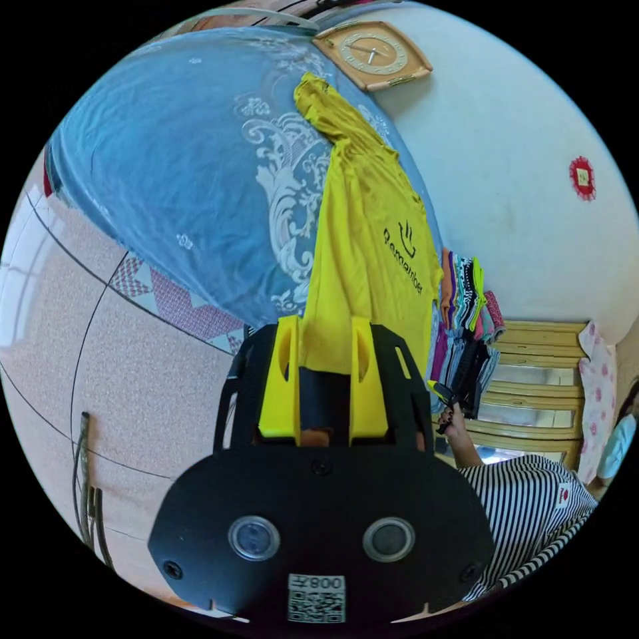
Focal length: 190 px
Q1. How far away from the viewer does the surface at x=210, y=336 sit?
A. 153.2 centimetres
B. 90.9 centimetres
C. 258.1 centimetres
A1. B

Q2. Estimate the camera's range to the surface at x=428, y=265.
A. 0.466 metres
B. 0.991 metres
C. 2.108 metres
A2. B

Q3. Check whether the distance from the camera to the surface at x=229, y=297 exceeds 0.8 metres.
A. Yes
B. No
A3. B

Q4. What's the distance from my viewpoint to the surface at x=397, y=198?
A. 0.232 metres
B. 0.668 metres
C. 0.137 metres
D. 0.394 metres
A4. B

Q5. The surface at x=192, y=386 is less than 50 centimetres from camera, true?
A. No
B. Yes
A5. A

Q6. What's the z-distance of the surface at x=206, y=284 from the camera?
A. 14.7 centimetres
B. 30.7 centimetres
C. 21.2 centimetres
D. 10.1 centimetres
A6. B

